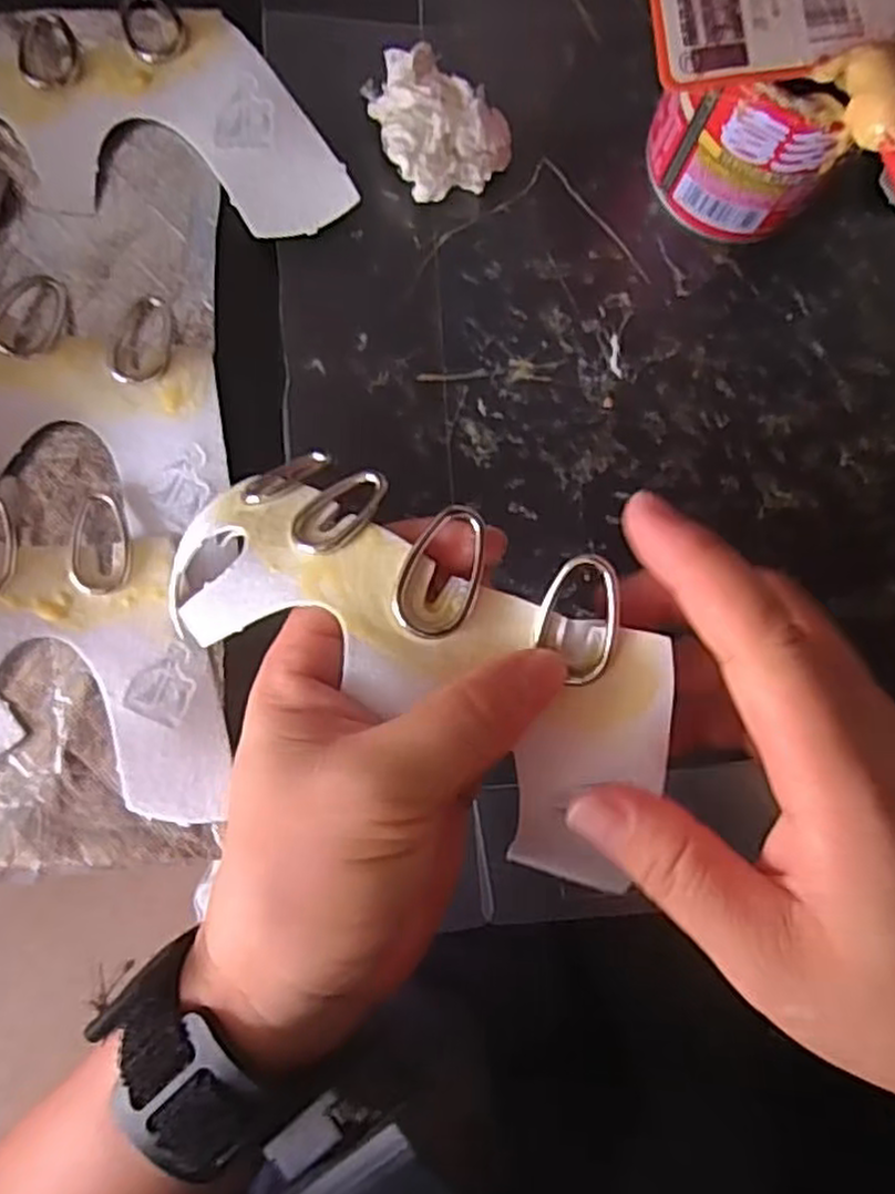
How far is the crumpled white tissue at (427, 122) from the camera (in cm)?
27.6
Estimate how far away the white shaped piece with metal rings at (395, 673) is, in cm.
21.4
